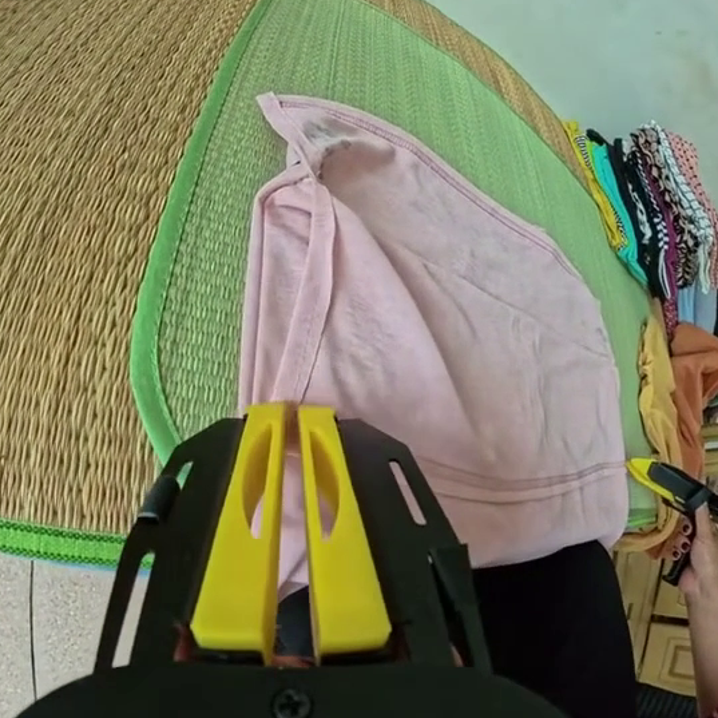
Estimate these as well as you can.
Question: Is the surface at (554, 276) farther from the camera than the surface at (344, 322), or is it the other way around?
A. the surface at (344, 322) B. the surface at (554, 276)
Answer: B.

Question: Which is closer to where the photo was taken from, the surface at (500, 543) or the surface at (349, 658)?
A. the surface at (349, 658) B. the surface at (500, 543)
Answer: A.

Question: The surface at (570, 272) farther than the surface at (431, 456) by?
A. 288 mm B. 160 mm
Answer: A.

